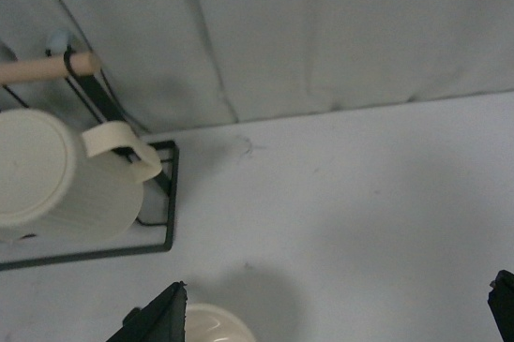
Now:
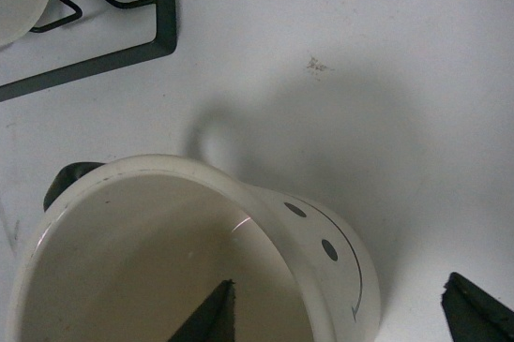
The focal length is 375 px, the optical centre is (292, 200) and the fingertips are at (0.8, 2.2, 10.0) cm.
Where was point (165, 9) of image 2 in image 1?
[170, 229]
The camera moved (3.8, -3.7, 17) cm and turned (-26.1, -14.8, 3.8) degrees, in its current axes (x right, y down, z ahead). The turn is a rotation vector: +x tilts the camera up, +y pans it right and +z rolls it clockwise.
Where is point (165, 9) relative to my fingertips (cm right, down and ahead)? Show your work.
Same point in image 1: (170, 229)
Lens distortion: small
Without the rotation = (170, 229) rotated by (26.1, 14.8, -3.8) degrees = (264, 58)
Disparity in x = 264 - 165 = 99 px
Pixels from centre = 264 - 292 = -28 px
Depth = (focal length * move right - pixels from centre * move ahead) / disparity = (375 * 3.8 - (-28) * 17) / 99 = (1425 - (-476)) / 99 = 1901 / 99 = 19.2 cm
Right of the camera: about -6.6 cm
Down from the camera: about -9.9 cm
From the fingertips = (right, down, depth) - fingertips = (-6.6, -9.9, 19.2) - (0.8, 2.2, 10.0) = (-7.4, -12.1, 9.2) cm
If I closed now, would that point be between the fingertips? no
